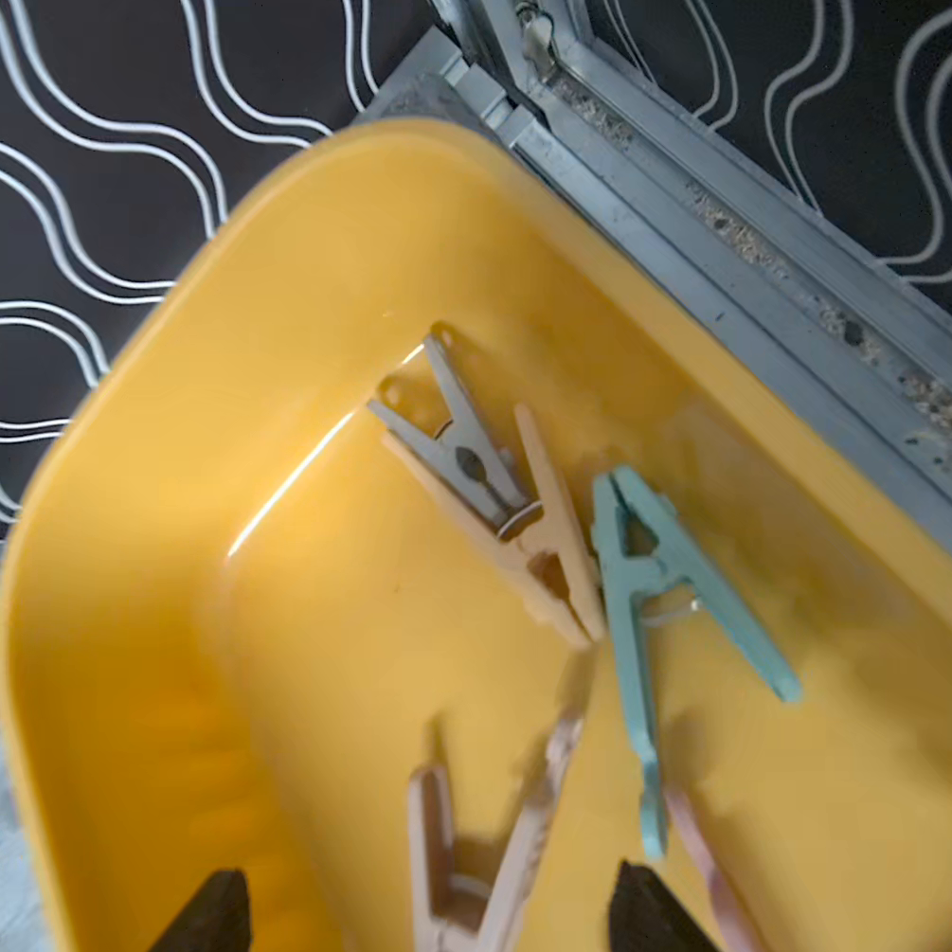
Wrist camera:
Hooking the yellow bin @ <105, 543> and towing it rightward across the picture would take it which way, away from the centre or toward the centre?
Toward the centre
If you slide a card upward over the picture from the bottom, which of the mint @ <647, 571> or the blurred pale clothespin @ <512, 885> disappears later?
The mint
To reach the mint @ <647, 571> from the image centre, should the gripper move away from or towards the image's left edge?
Away from
